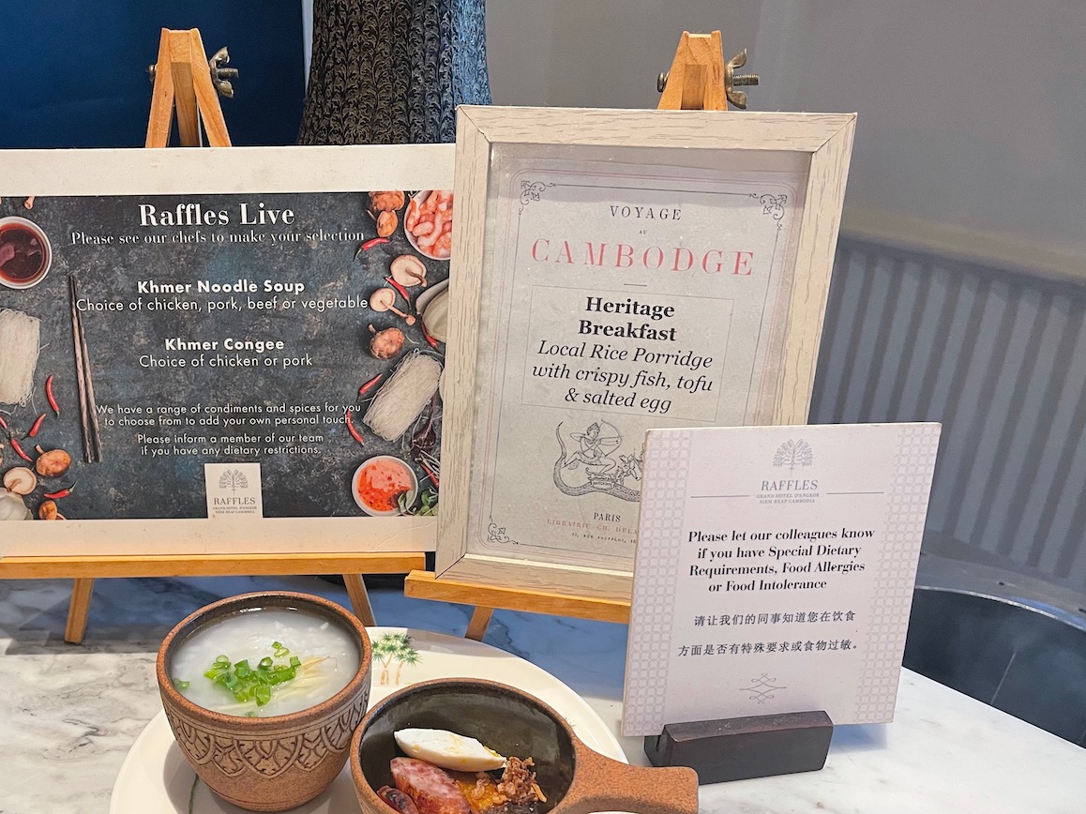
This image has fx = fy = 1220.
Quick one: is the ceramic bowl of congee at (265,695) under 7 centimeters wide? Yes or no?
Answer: No.
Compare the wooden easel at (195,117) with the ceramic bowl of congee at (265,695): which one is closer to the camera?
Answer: Going with the ceramic bowl of congee.
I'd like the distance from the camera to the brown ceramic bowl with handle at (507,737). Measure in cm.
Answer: The depth is 65.1 centimeters.
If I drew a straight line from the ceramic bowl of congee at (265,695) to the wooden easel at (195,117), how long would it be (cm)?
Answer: Just about 35.4 centimeters.
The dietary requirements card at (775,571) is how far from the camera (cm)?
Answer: 67.6 centimeters, roughly.
